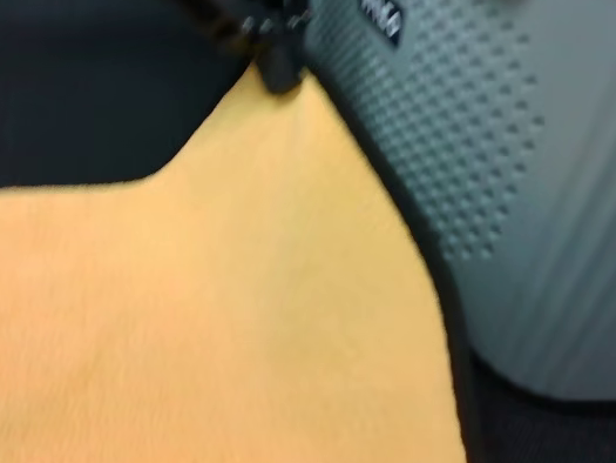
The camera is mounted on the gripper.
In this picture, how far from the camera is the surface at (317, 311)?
26.9 centimetres or so.
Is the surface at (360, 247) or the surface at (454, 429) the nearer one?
the surface at (454, 429)
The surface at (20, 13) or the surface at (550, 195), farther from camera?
Farther: the surface at (20, 13)
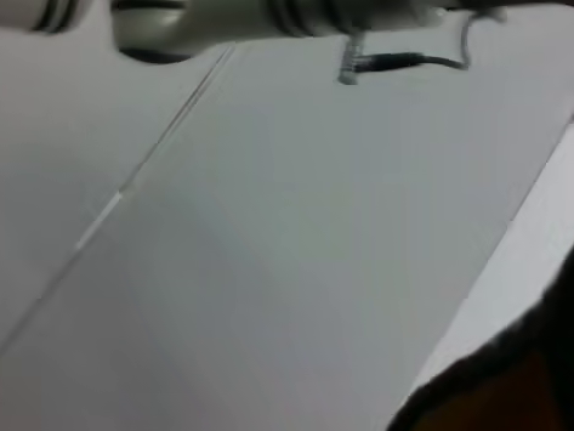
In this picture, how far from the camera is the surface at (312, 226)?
70.1 centimetres or so.
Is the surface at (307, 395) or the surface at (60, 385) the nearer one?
the surface at (60, 385)
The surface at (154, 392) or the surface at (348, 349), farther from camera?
Farther: the surface at (348, 349)
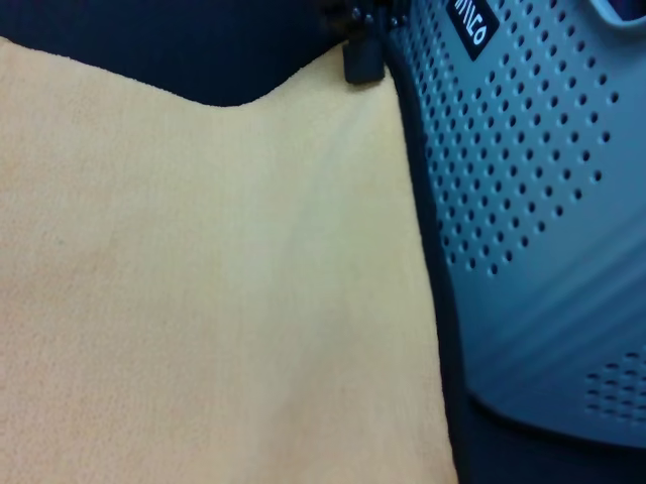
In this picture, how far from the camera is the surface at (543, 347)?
23.1 centimetres or so.
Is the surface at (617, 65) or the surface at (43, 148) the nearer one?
the surface at (617, 65)
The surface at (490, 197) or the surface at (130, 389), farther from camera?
Farther: the surface at (490, 197)
